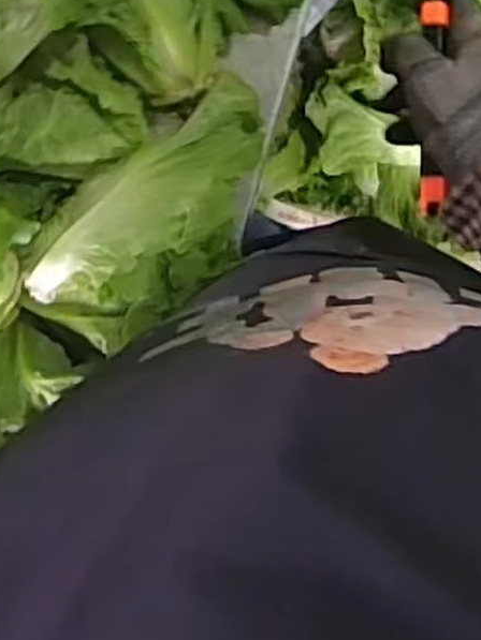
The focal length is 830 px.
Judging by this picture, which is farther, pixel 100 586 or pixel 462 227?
pixel 462 227

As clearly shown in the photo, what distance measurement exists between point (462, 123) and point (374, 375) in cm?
21.3

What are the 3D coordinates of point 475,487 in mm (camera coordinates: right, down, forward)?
(59, 42, 225)

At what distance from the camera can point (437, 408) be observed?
24.7cm

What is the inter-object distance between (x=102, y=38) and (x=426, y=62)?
0.640 ft

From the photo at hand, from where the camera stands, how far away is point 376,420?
242 millimetres

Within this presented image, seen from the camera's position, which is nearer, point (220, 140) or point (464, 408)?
point (464, 408)

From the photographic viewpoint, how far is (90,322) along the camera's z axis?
19.63 inches

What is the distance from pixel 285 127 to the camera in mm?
1017

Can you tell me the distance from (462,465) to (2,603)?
0.130 metres

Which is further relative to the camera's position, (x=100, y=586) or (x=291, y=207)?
(x=291, y=207)

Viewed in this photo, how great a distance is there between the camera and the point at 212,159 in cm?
48.9

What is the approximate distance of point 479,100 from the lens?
42.7 cm

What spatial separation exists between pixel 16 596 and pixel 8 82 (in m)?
0.324

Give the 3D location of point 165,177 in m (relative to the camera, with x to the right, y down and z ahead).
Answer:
(-0.044, -0.084, 0.479)

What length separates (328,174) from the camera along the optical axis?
1.012 meters

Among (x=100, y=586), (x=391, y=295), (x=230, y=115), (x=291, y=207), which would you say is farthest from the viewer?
(x=291, y=207)

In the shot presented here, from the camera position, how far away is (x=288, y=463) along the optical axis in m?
0.224

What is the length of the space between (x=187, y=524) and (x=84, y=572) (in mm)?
33

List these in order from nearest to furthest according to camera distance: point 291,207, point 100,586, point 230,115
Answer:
1. point 100,586
2. point 230,115
3. point 291,207

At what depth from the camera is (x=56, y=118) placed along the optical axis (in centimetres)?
46.5

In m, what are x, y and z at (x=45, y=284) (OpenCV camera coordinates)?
(-0.114, -0.020, 0.474)

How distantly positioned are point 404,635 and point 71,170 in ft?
1.219
